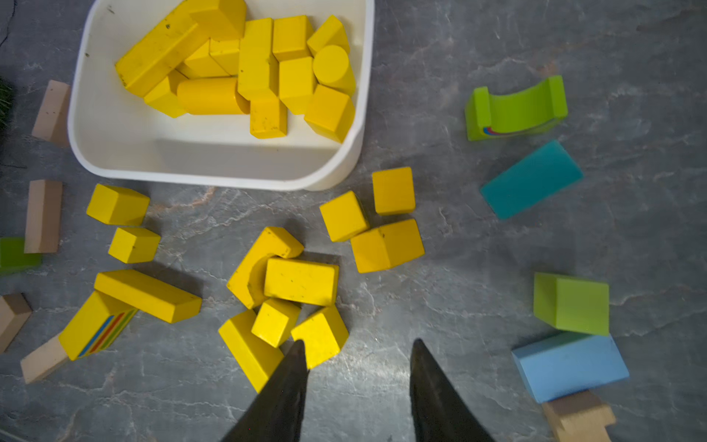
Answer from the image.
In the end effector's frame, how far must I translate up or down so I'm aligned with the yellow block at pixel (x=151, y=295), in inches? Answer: down by 3
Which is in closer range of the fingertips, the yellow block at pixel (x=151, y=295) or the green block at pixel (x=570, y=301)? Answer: green block
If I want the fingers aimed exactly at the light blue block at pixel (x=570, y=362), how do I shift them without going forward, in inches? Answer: right by 6 and down by 3
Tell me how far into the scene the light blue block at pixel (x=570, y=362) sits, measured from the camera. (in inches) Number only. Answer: 7
